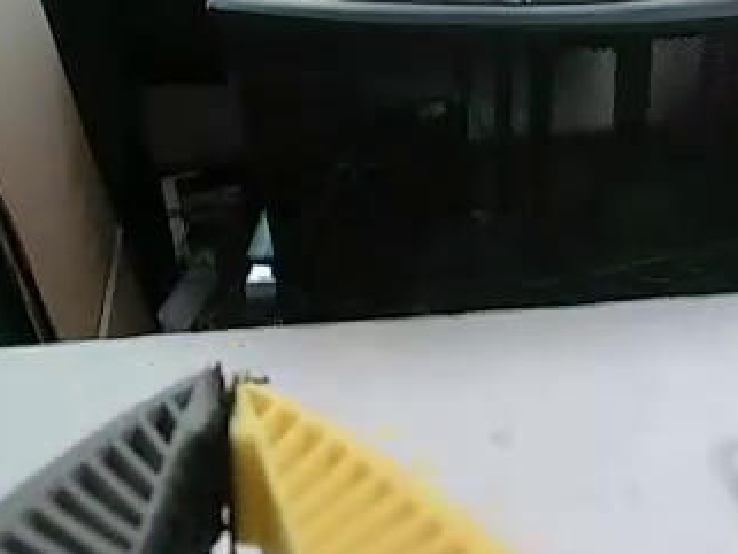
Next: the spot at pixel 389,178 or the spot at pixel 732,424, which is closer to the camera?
The spot at pixel 732,424.
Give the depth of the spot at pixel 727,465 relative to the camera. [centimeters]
55 centimetres.
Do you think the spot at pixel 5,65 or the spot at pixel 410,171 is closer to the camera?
The spot at pixel 410,171.
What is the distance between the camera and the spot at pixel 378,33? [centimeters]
64 centimetres.
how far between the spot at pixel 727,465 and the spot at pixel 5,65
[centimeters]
101 centimetres.
